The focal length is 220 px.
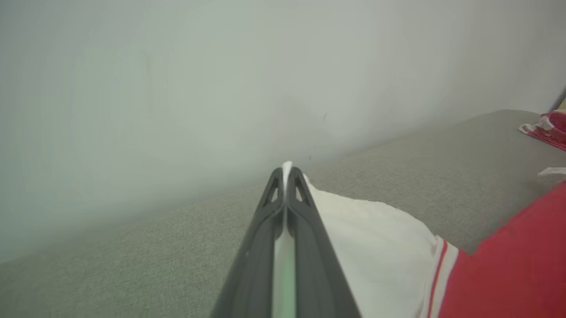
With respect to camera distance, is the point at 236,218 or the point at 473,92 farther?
the point at 473,92

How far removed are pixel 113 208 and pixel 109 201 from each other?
0.016 metres

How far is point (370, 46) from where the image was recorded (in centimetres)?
37.9

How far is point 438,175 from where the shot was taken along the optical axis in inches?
12.66

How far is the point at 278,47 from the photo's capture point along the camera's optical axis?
32.6 centimetres

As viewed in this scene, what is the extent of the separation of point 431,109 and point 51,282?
726 millimetres

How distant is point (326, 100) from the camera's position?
16.14 inches

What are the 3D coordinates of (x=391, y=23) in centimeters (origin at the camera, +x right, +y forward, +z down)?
(19.0, 36.9, -25.5)

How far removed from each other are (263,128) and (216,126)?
84 mm

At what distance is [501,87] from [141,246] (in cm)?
91.1

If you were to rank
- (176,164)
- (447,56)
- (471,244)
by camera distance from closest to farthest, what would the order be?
(471,244), (176,164), (447,56)

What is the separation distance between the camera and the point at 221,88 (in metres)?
0.329

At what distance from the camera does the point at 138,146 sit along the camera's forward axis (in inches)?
13.04

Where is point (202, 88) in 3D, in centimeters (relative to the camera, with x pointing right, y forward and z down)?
(-12.2, 32.0, -12.0)

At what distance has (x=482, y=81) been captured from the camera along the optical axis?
0.543 m

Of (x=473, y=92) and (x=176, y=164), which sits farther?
(x=473, y=92)

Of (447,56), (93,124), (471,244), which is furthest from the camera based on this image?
(447,56)

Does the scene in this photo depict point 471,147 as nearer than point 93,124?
No

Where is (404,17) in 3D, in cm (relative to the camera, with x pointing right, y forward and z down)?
(21.5, 37.1, -26.8)

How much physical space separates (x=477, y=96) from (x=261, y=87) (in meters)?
0.613

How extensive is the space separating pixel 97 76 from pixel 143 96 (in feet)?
0.181

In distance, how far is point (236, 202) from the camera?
10.50 inches

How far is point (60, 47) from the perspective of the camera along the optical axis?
9.24 inches
